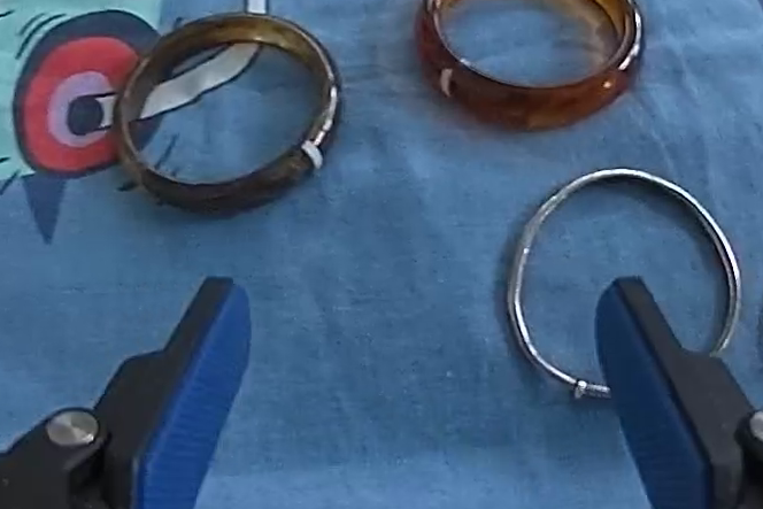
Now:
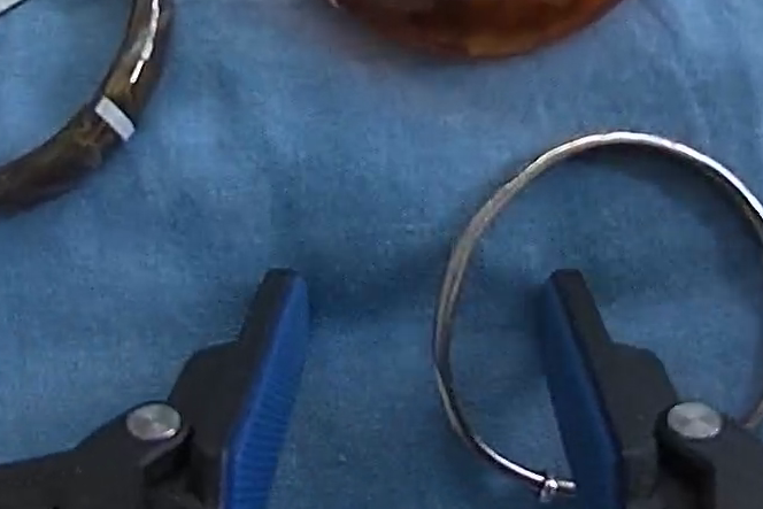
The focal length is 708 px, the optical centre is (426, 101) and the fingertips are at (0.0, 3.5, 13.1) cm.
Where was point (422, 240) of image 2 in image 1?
[502, 230]
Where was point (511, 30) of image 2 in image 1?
[554, 111]
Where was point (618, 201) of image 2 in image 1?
[621, 210]
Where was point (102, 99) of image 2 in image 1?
[305, 143]
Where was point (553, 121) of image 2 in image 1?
[580, 163]
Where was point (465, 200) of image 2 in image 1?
[528, 207]
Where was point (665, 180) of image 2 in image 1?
[650, 200]
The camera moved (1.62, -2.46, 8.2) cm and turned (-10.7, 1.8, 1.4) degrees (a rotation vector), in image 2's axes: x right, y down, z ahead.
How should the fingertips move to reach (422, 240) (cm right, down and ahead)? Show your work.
Same point in image 1: (502, 230)
Lens distortion: small
Without the rotation = (502, 230) rotated by (10.7, -1.8, -1.4) degrees = (480, 95)
Parallax in y = 95 - 240 = -145 px
Pixels from centre = 95 - 101 = -6 px
Depth = (focal length · move down - pixels from centre · move ahead) / parallax = (708 · (-2.46) - (-6) · 8.2) / (-145) = (-1741.68 - (-49.2)) / (-145) = -1692.48 / (-145) = 11.7 cm
Right of the camera = (x - centre x) · depth / focal length = (422 - 426) · 11.7 / 708 = -0.1 cm
Down from the camera = (y - centre y) · depth / focal length = (240 - 101) · 11.7 / 708 = 2.3 cm
From the fingertips = (right, down, depth) - fingertips = (-0.1, 2.3, 11.7) - (0.0, 3.5, 13.1) = (-0.1, -1.2, -1.4) cm
Between the fingers? maybe
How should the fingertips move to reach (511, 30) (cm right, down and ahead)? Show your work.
Same point in image 1: (554, 111)
Lens distortion: small
Without the rotation = (554, 111) rotated by (10.7, -1.8, -1.4) degrees = (531, -25)
Parallax in y = -25 - 30 = -55 px
Pixels from centre = -25 - 101 = -126 px
Depth = (focal length · move down - pixels from centre · move ahead) / parallax = (708 · (-2.46) - (-126) · 8.2) / (-55) = (-1741.68 - (-1033.2)) / (-55) = -708.48 / (-55) = 12.9 cm
Right of the camera = (x - centre x) · depth / focal length = (511 - 426) · 12.9 / 708 = 1.5 cm
Down from the camera = (y - centre y) · depth / focal length = (30 - 101) · 12.9 / 708 = -1.3 cm
From the fingertips = (right, down, depth) - fingertips = (1.5, -1.3, 12.9) - (0.0, 3.5, 13.1) = (1.5, -4.8, -0.2) cm
Between the fingers? no
